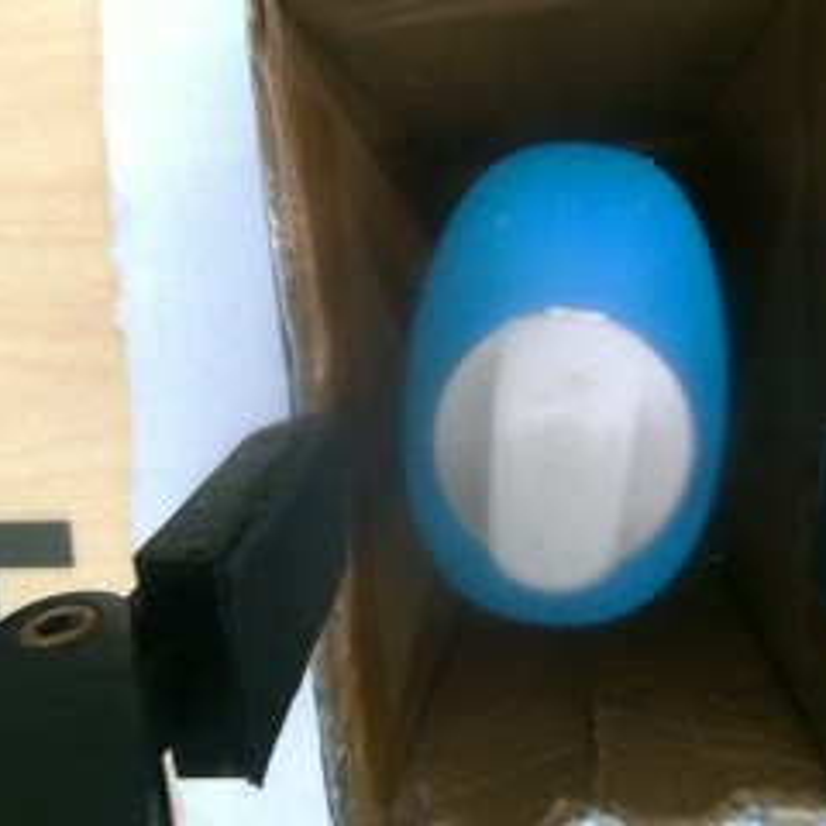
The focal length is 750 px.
> Does the white cap @ (x=566, y=452) measure under 1.8 cm across? Reply YES or NO.
NO
> Which vertical direction in the frame gets the blue bottle over to the white cap @ (x=566, y=452)?
down
